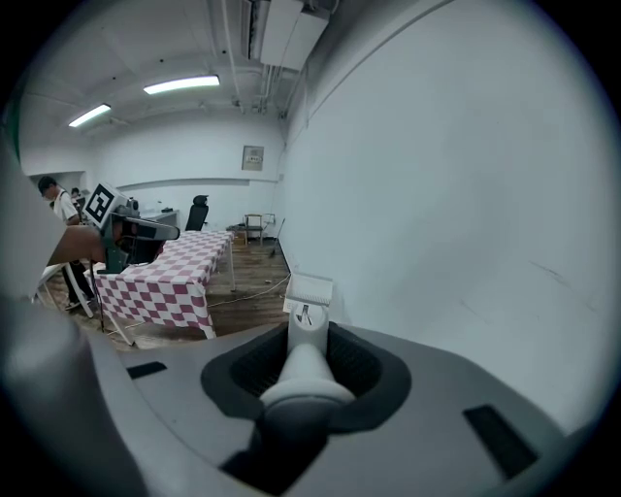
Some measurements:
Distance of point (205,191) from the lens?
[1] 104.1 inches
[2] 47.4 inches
[1]
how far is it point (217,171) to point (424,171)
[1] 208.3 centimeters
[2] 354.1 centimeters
[2]
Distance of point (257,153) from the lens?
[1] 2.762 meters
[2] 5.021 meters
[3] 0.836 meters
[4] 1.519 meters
[1]
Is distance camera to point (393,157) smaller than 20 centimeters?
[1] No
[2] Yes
[1]
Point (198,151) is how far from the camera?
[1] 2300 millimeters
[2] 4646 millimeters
[1]
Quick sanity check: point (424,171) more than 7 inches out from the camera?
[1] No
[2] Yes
[2]
